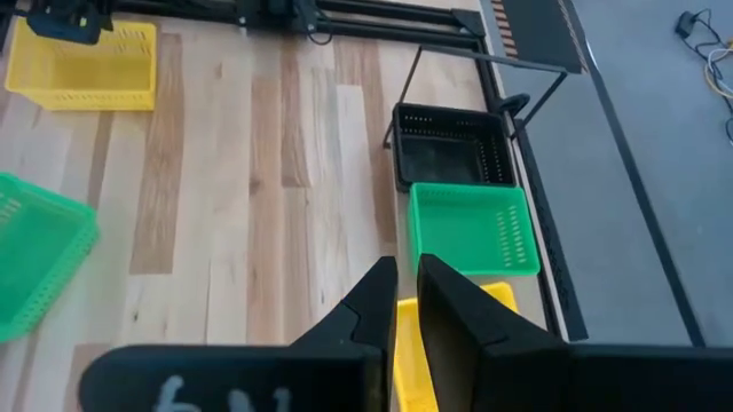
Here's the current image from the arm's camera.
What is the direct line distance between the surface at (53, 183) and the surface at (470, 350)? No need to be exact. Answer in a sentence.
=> They're about 570 mm apart.
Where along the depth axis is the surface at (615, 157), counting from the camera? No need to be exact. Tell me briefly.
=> Looks like 1941 mm.
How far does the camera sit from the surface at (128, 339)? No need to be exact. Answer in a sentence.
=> The depth is 412 mm.
